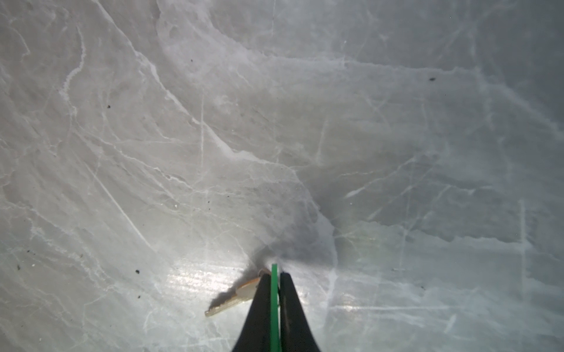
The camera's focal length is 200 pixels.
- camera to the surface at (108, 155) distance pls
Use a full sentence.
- The surface at (108, 155) sits 12.3 centimetres from the camera.
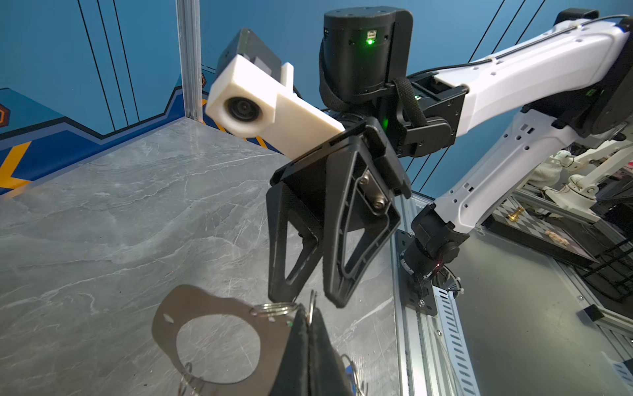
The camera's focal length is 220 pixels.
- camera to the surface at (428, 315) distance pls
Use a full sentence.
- The surface at (428, 315) sits 42.5 centimetres from the camera.
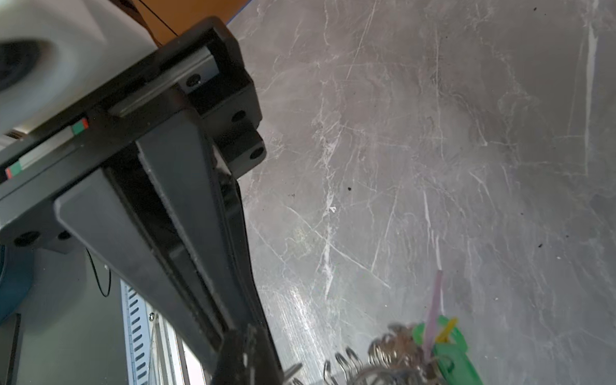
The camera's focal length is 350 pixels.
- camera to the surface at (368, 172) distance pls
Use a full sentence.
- The surface at (368, 172) sits 39.1 centimetres from the camera.
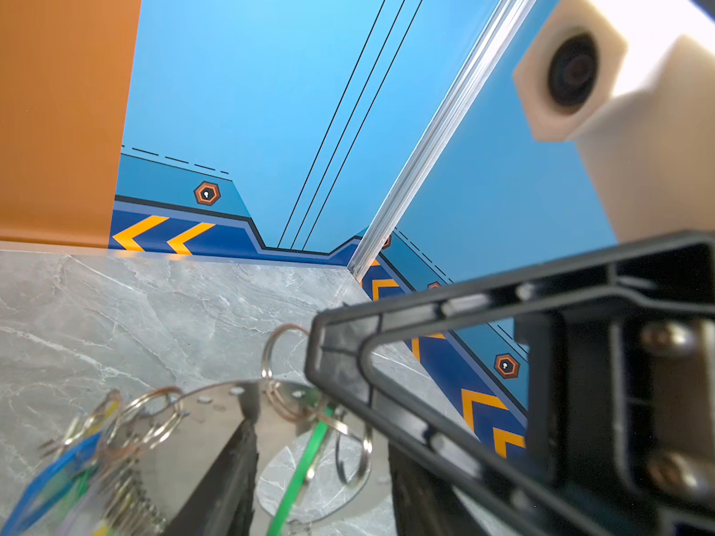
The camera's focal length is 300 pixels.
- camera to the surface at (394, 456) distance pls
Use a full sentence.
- The surface at (394, 456) sits 9.6 centimetres from the camera.
